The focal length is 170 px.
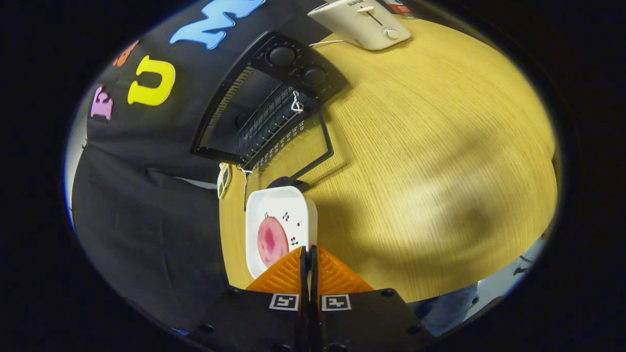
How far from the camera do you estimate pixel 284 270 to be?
10.0 centimetres

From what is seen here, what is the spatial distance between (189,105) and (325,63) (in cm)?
76.6

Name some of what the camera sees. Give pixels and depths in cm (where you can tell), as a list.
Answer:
- black toaster oven [268, 100]: 39.3 cm
- round pink slice [272, 241]
- cream pop-up toaster [361, 21]
- pale wooden bench [433, 162]: 16.0 cm
- white square dish [289, 200]

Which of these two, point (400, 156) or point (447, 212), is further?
point (400, 156)

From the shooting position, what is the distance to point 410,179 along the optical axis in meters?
0.178

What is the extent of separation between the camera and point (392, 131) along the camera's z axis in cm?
20.2

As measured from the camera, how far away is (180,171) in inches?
36.13

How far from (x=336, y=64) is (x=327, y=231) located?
0.389 metres

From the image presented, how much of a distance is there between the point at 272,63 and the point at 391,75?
7.27 inches

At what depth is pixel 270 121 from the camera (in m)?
0.352

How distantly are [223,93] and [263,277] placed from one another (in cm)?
29.8

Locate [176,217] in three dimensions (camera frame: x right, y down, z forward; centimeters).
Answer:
(-82.3, 26.9, 73.8)

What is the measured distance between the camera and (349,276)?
8.9cm

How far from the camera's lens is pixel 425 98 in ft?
0.556

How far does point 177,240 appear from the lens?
65.8 centimetres

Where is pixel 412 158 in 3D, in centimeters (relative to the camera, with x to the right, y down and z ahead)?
(12.1, -2.6, 18.0)

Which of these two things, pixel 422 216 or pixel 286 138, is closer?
pixel 422 216
